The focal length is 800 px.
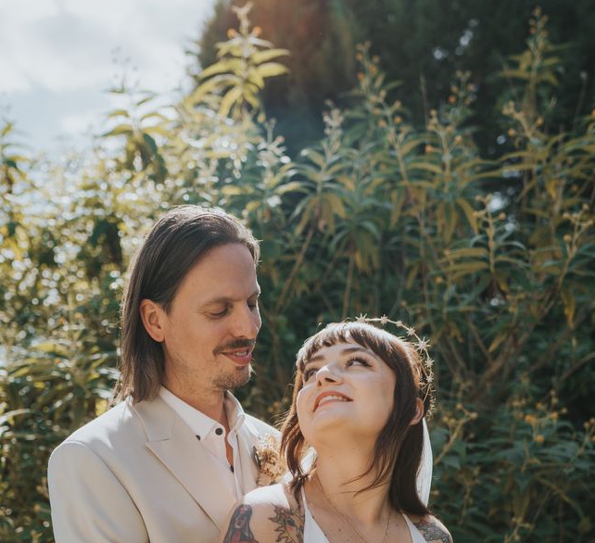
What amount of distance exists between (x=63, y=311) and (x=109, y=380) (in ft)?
2.32

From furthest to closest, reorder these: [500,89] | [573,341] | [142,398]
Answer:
[500,89], [573,341], [142,398]

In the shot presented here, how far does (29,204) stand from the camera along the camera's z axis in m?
4.65

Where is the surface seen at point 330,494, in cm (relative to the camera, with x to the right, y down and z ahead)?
(10, 69, 245)

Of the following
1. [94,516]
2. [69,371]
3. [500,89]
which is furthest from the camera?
[500,89]

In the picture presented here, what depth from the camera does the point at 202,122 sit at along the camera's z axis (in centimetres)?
458

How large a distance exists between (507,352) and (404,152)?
3.94ft

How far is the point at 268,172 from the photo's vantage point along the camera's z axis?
402cm

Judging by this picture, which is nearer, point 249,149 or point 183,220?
point 183,220

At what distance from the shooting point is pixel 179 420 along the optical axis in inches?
104

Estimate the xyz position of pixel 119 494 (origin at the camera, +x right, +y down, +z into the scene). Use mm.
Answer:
(-525, 656, 2324)

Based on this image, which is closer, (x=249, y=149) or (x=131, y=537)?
(x=131, y=537)

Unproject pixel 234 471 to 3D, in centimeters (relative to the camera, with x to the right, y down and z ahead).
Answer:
(-21, 68, 268)

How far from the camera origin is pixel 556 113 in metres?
6.20

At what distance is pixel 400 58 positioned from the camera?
7281 mm

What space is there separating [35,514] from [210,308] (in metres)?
1.90

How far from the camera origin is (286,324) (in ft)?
14.3

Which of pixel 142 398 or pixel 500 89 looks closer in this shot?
pixel 142 398

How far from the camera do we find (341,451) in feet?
7.88

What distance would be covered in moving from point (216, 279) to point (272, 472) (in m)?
0.69

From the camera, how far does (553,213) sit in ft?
13.9

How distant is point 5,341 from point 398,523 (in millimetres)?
2568

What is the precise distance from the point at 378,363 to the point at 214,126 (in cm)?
245
